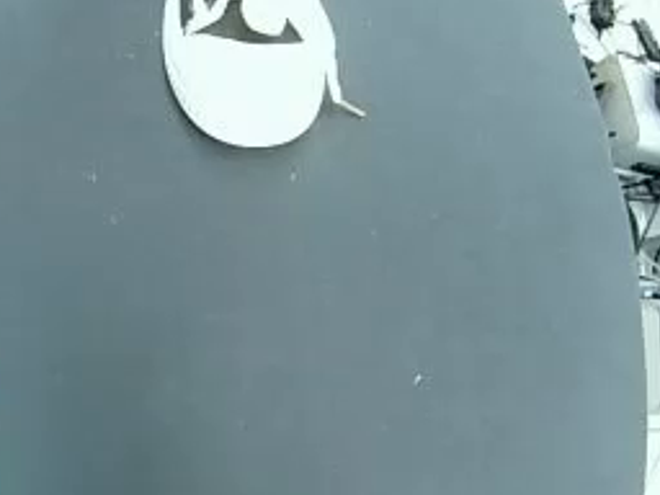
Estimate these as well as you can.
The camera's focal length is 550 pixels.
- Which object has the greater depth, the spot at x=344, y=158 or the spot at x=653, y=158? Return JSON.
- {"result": "spot at x=653, y=158"}
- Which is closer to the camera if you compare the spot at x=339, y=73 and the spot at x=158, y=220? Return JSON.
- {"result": "spot at x=158, y=220"}
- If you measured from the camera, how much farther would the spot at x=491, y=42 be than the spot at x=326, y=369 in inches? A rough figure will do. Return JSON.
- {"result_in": 4}
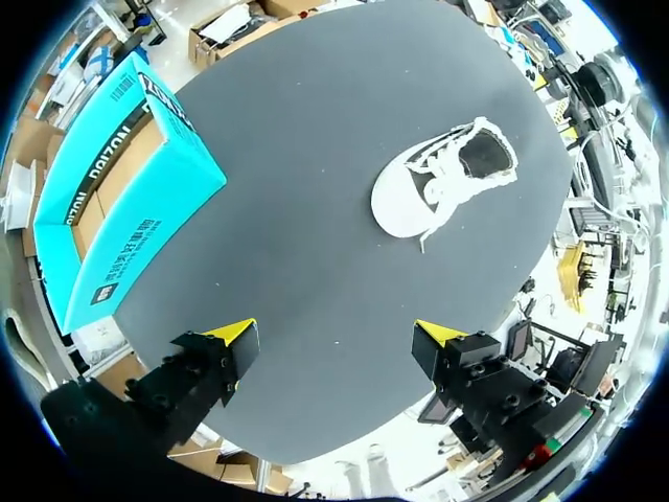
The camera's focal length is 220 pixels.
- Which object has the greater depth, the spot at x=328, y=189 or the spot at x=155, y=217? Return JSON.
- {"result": "spot at x=328, y=189"}
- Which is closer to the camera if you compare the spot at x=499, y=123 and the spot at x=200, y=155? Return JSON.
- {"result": "spot at x=200, y=155"}
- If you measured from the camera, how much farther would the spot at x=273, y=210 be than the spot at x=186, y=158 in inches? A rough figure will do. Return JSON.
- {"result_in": 4}
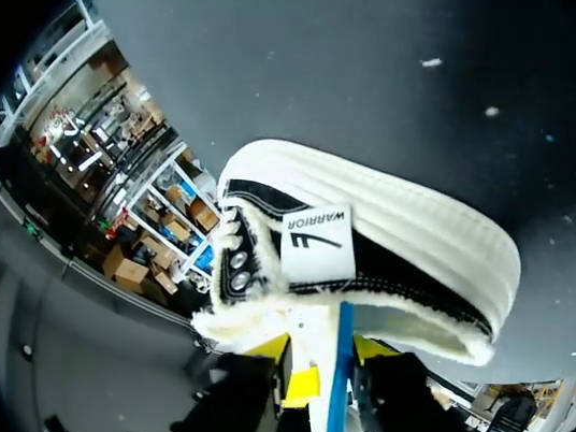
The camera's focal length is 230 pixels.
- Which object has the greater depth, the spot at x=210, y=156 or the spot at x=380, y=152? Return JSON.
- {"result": "spot at x=210, y=156"}
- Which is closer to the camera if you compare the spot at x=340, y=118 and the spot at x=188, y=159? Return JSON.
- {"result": "spot at x=340, y=118"}
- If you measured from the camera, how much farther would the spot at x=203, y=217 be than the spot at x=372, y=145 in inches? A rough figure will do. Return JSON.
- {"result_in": 108}
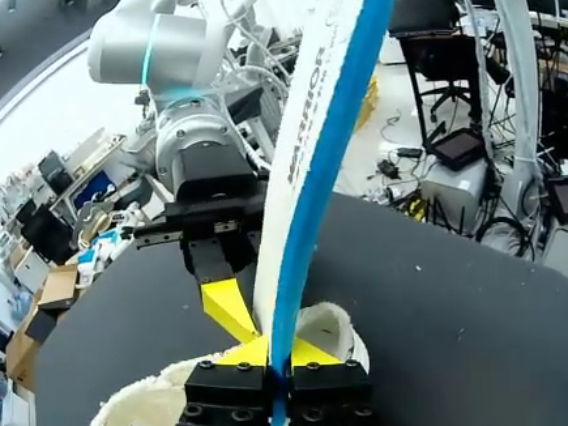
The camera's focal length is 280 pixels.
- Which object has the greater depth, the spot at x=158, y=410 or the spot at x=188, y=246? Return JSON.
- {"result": "spot at x=188, y=246"}
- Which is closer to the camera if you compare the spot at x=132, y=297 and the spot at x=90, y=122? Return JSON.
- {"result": "spot at x=132, y=297"}
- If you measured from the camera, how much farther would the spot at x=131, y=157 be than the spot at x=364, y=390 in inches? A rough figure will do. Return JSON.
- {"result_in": 47}
